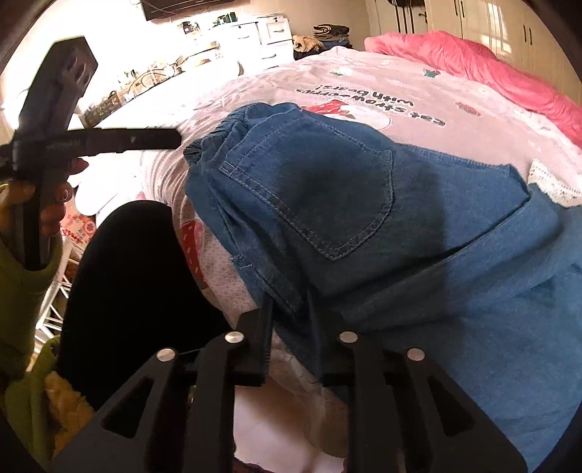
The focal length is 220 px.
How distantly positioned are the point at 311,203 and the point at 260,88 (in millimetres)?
414

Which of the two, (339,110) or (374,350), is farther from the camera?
(339,110)

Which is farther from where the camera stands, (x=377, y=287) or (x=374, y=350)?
(x=377, y=287)

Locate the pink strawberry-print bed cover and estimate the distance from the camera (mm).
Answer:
(364,76), 367 mm

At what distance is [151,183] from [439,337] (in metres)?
0.375

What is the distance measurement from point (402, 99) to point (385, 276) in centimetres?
32.4

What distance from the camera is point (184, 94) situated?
0.921 meters

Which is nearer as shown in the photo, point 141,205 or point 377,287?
point 377,287

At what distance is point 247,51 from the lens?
102.4 cm

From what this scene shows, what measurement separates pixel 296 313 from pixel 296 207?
0.056 m

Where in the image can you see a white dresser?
(269, 36)

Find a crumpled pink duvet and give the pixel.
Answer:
(491, 62)

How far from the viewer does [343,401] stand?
92 millimetres

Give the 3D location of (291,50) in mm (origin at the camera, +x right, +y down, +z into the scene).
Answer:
(20, -1389, 1192)

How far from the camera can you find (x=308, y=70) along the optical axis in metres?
0.453

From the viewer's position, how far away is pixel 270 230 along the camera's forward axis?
120 mm

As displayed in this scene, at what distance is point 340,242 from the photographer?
0.116m

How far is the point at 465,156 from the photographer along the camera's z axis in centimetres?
17.4

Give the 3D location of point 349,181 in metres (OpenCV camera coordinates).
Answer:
(0.037, -0.036, 0.128)

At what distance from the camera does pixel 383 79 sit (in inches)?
13.83
